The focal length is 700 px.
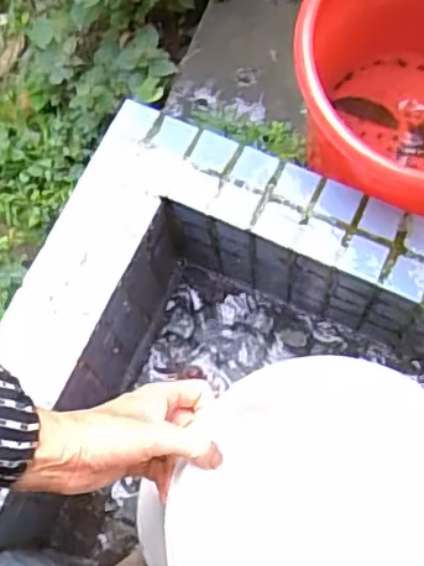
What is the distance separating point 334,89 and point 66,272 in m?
0.422

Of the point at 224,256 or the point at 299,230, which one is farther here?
the point at 224,256

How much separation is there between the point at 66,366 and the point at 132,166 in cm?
23.4

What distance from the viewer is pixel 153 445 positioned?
43.5 centimetres

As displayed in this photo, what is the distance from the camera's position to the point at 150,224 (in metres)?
0.775

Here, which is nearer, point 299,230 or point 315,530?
point 315,530

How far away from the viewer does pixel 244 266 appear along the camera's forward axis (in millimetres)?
902

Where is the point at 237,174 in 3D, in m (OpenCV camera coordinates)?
(0.029, -0.119, 0.778)

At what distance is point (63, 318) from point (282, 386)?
1.024 feet

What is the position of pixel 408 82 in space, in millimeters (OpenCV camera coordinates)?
(250, -255, 889)

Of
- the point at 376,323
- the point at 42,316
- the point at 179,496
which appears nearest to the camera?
the point at 179,496

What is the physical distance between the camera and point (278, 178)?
77.4 cm

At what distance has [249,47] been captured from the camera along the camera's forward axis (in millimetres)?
993

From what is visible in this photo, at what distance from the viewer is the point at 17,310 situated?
2.449ft

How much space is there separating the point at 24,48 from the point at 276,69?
0.447 m

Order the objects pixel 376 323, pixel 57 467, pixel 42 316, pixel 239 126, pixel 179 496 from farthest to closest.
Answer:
pixel 239 126
pixel 376 323
pixel 42 316
pixel 179 496
pixel 57 467

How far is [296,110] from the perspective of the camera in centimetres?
95.1

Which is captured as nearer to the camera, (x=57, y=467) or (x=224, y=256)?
(x=57, y=467)

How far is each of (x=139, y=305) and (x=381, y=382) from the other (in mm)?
400

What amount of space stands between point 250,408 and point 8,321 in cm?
34.0

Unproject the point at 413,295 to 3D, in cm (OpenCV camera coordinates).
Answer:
(21.4, 1.4, 73.3)

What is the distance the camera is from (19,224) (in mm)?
1094

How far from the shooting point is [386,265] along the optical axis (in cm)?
74.1
